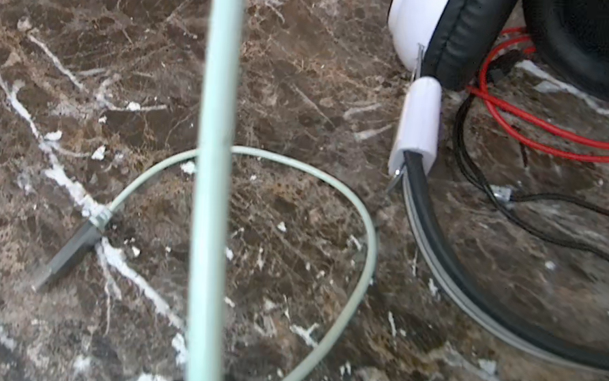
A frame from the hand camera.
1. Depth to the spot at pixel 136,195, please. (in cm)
26.9
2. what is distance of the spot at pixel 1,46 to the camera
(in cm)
32.0
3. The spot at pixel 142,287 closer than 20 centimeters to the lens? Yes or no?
No
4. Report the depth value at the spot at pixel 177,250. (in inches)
10.1
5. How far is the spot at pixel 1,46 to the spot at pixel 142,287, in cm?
23.2
